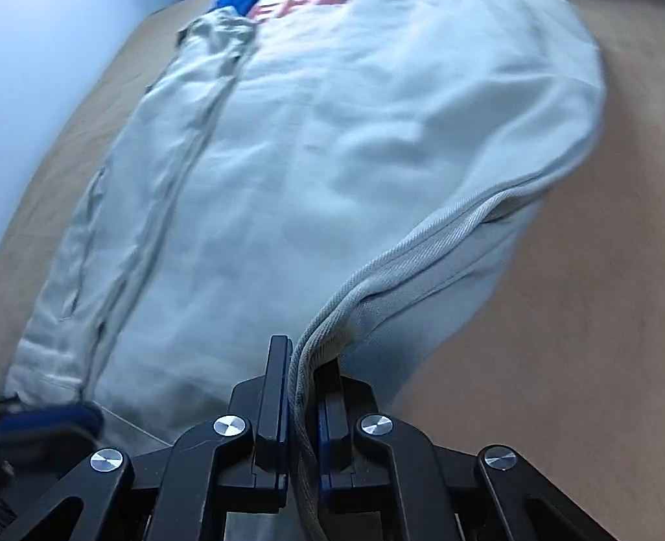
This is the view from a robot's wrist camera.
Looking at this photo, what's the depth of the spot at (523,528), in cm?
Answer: Maybe 4.8 cm.
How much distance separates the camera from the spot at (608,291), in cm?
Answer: Looks like 15.5 cm.
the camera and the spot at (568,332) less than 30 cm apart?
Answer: yes
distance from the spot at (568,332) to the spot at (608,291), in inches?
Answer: Approximately 1.1 in.
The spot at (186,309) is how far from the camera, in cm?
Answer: 23.5 cm or so.
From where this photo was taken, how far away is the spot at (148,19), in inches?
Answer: Roughly 25.0 in from the viewpoint.
